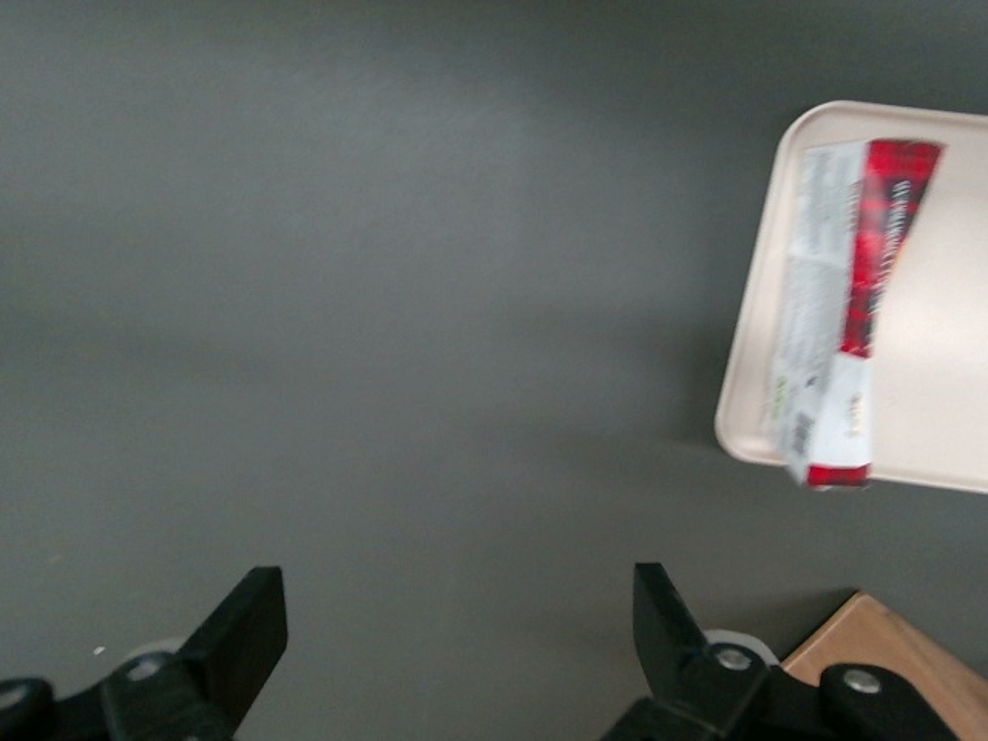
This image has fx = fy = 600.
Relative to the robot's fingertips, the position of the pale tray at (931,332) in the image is higher.
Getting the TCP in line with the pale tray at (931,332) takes 337 millimetres right and 39 millimetres up.
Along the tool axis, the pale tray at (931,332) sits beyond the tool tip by 288 millimetres.
